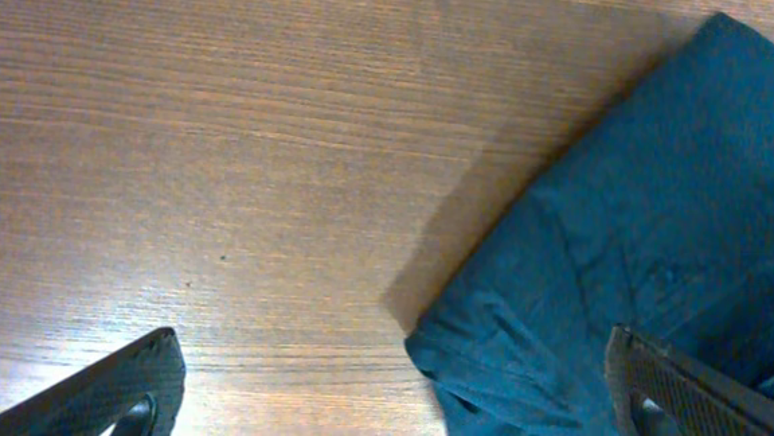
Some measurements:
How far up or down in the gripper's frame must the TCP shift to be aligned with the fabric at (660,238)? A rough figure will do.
3 in down
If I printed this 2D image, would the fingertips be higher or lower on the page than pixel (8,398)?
Higher
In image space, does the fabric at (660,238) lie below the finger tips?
No
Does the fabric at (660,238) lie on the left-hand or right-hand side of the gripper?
Right
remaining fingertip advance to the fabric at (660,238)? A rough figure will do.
Approximately 7 in
